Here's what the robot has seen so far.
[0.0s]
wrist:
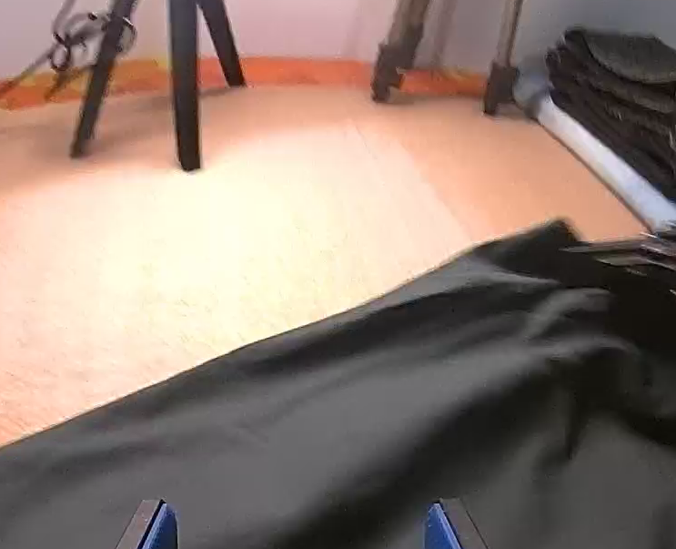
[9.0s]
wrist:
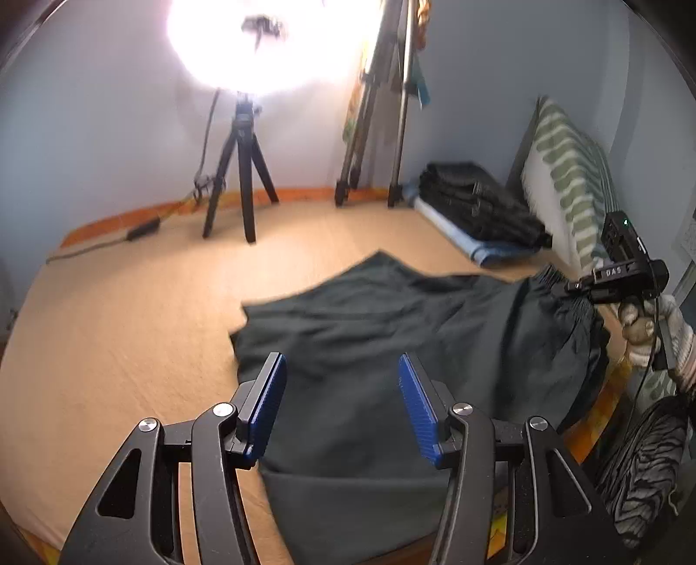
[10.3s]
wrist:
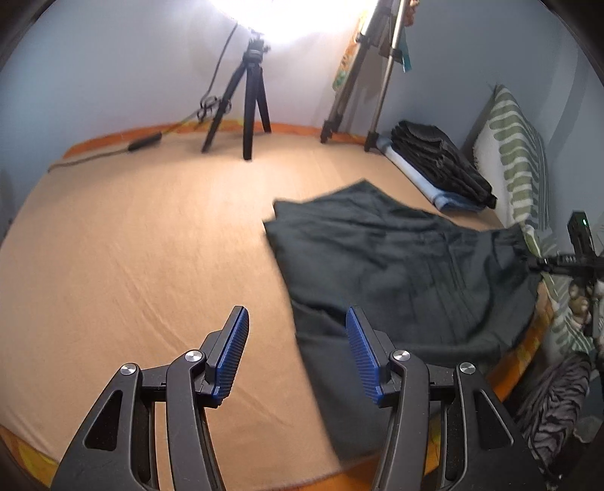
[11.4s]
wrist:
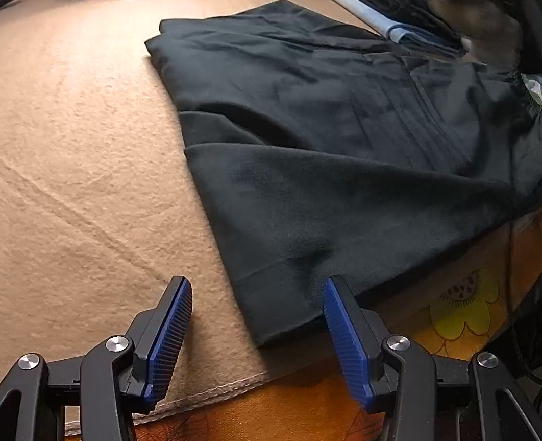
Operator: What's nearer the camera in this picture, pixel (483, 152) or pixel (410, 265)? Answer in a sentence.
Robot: Between pixel (410, 265) and pixel (483, 152), the nearer to the camera turns out to be pixel (410, 265).
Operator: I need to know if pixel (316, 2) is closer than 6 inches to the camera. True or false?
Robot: false
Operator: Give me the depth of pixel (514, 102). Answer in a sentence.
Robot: The depth of pixel (514, 102) is 10.5 inches.
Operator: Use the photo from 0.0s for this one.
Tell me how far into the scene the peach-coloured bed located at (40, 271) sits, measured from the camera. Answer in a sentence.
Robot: In camera coordinates, the peach-coloured bed located at (40, 271) has a depth of 9.5 inches.
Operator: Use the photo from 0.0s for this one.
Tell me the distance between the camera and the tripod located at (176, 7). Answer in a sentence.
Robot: The estimated depth of the tripod located at (176, 7) from the camera is 11.3 inches.
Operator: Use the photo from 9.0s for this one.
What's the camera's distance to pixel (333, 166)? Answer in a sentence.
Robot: The estimated depth of pixel (333, 166) from the camera is 19.4 inches.
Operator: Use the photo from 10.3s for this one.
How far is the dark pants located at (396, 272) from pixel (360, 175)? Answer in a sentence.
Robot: The real-world distance between the dark pants located at (396, 272) and pixel (360, 175) is approximately 8.5 inches.
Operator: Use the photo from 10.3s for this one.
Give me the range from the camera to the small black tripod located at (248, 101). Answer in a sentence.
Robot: Looking through the camera, the small black tripod located at (248, 101) is about 11.2 inches away.
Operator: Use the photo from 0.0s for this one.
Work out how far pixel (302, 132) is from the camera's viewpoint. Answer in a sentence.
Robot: Relative to the camera, pixel (302, 132) sits at a depth of 14.8 inches.
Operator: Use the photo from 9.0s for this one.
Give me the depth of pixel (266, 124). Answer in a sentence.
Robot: The distance between the camera and pixel (266, 124) comes out to 15.4 inches.
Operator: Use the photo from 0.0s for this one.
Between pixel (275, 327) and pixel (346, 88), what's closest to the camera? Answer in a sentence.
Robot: Between pixel (275, 327) and pixel (346, 88), the one closer to the camera is pixel (275, 327).
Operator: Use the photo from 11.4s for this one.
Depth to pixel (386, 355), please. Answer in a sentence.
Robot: Pixel (386, 355) sits 2.9 inches from the camera.
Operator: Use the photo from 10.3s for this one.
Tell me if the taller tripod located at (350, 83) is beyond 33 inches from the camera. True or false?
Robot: false
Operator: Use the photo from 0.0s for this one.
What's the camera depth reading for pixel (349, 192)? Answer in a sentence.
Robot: As far as I can tell, pixel (349, 192) is 12.9 inches from the camera.
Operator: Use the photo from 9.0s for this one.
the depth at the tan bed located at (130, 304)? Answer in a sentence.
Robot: The depth of the tan bed located at (130, 304) is 9.4 inches.
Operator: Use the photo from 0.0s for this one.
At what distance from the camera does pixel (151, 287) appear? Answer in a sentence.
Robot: The scene depth at pixel (151, 287) is 9.7 inches.
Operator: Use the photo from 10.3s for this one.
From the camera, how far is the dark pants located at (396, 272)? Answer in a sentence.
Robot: The dark pants located at (396, 272) appear at a camera distance of 8.7 inches.
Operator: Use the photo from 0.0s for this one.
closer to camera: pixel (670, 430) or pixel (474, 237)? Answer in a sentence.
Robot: Looking at pixel (670, 430) and pixel (474, 237), what sits nearer the lens is pixel (670, 430).
